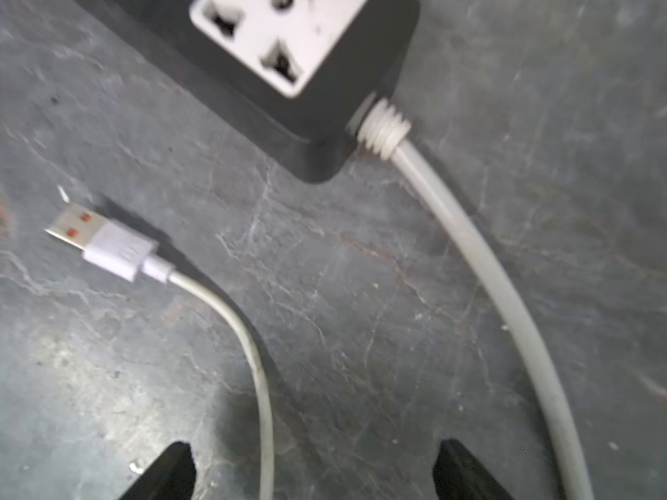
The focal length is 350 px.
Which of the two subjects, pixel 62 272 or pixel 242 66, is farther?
pixel 62 272

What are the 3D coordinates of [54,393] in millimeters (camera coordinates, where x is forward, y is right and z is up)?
(106, -89, -43)

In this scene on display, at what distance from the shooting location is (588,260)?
117mm

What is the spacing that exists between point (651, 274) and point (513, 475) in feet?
0.24

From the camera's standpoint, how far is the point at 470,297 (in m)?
0.12

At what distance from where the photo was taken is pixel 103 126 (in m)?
0.11

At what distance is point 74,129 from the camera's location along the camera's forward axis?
4.48 inches

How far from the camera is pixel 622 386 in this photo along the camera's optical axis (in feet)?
0.37

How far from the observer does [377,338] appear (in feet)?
0.37

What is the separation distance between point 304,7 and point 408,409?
4.33 inches

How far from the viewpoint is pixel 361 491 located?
108 mm

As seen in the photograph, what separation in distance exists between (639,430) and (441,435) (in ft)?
0.20

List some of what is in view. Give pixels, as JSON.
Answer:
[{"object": "cable", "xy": [262, 380]}]

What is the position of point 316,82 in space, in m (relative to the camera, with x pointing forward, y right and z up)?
(0.087, -0.004, 0.038)

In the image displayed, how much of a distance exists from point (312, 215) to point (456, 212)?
44 millimetres

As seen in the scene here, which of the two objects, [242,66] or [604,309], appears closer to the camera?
[242,66]

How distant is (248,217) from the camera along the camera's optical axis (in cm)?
11.4
